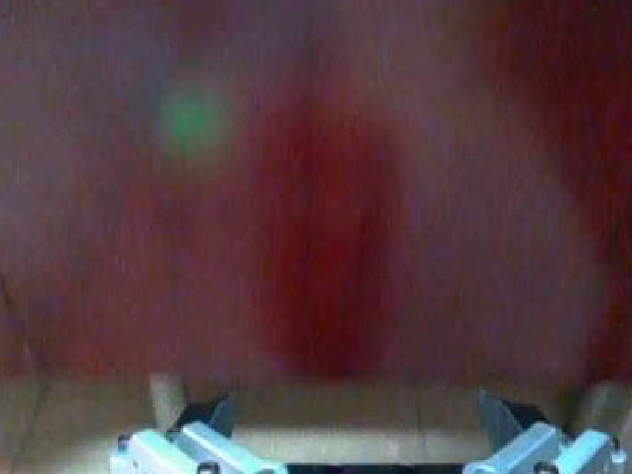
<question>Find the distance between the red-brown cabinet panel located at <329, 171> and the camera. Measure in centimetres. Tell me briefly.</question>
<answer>Estimated at 46.4 centimetres.</answer>
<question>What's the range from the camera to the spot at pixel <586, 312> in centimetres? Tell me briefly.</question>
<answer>It's roughly 54.8 centimetres from the lens.</answer>
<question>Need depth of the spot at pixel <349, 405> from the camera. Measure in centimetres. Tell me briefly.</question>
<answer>I'd say 80.6 centimetres.</answer>
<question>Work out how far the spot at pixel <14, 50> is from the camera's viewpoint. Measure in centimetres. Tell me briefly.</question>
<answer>The camera is 41.2 centimetres from the spot at pixel <14, 50>.</answer>
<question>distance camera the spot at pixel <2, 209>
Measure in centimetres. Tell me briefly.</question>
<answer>Estimated at 48.5 centimetres.</answer>
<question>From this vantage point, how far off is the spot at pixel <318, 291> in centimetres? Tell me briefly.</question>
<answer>The camera is 53.4 centimetres from the spot at pixel <318, 291>.</answer>
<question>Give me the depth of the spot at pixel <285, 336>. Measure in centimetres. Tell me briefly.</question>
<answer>Around 56.7 centimetres.</answer>
